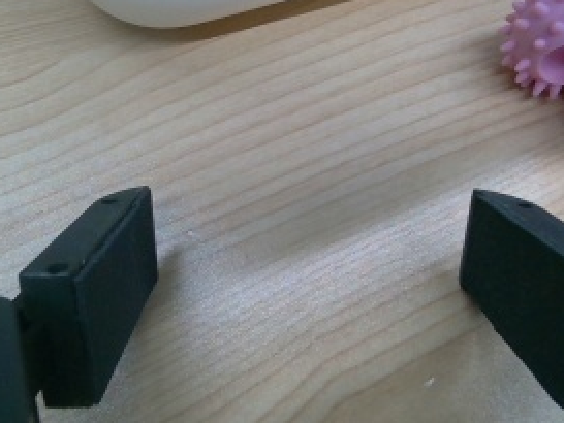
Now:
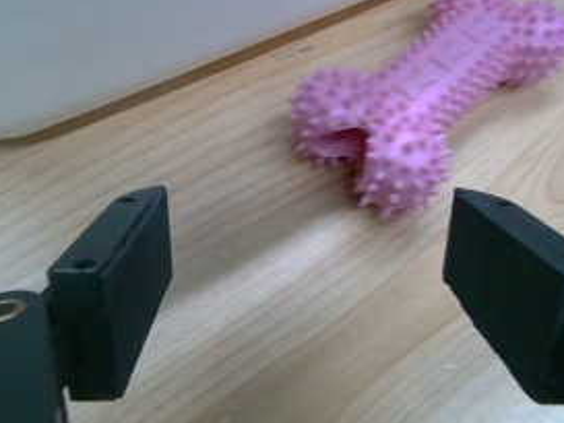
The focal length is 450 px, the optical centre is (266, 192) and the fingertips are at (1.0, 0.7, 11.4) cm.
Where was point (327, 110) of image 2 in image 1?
out of view
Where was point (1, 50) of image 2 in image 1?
out of view
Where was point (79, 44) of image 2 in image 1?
out of view
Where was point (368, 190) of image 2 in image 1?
out of view
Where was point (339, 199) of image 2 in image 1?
[560, 137]
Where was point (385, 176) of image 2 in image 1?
out of view
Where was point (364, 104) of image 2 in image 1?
out of view
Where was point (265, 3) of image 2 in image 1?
out of view
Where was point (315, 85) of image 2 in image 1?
out of view
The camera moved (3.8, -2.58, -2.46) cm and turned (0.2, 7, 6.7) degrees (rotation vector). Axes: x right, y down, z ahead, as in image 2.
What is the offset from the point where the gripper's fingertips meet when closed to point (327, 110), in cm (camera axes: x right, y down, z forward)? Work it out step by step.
Match in image 1: out of view, so can't triangulate
Estimated depth: about 14.2 cm
Right of the camera = (x - centre x) * depth / focal length = (327 - 266) * 14.2 / 450 = 1.9 cm
Down from the camera = (y - centre y) * depth / focal length = (110 - 192) * 14.2 / 450 = -2.6 cm
From the fingertips = (right, down, depth) - fingertips = (1.9, -2.6, 14.2) - (1.0, 0.7, 11.4) = (0.9, -3.3, 2.8) cm
Between the fingers? no
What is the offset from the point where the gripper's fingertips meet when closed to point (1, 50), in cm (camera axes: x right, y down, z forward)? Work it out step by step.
Match in image 1: out of view, so can't triangulate
Estimated depth: about 12.6 cm
Right of the camera = (x - centre x) * depth / focal length = (1 - 266) * 12.6 / 450 = -7.4 cm
Down from the camera = (y - centre y) * depth / focal length = (50 - 192) * 12.6 / 450 = -4.0 cm
From the fingertips = (right, down, depth) - fingertips = (-7.4, -4.0, 12.6) - (1.0, 0.7, 11.4) = (-8.4, -4.7, 1.2) cm
Between the fingers? no
